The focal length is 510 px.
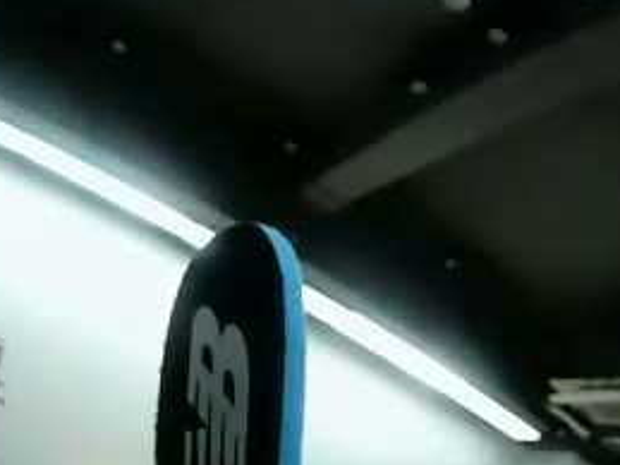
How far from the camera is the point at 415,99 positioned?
2355 millimetres

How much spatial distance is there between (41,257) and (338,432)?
241.1 cm

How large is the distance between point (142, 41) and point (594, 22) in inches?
93.93

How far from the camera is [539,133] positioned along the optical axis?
253.1cm

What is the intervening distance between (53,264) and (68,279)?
0.132 meters

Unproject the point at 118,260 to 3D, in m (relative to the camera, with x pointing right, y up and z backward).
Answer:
(-1.215, -0.138, -3.081)

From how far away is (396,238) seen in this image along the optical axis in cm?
384.8

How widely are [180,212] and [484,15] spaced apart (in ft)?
6.299

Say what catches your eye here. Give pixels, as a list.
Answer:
- blue insole (238, 403)

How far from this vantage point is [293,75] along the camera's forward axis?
276.3cm

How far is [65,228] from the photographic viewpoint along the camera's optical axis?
296.4 centimetres

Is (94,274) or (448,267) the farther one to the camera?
(448,267)

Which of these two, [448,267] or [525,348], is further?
[525,348]

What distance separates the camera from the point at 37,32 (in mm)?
2887

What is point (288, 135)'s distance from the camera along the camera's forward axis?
320.2cm

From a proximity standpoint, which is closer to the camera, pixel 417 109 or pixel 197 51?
pixel 417 109

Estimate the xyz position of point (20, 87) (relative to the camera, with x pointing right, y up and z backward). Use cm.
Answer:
(-177.7, 104.1, -278.1)

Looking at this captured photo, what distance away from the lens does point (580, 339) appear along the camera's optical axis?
12.718 ft
